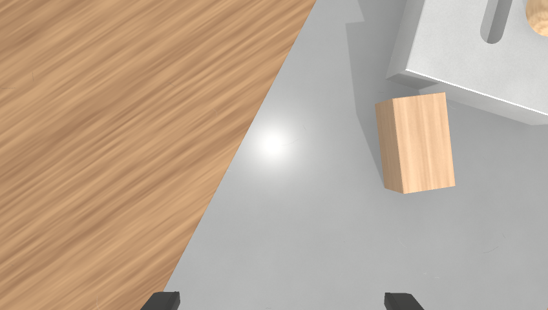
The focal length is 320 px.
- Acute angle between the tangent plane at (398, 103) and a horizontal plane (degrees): 0 degrees
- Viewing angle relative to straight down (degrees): 6 degrees
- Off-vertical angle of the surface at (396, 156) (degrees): 2 degrees
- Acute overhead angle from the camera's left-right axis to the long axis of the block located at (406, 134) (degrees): 82 degrees
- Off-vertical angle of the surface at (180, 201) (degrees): 90 degrees
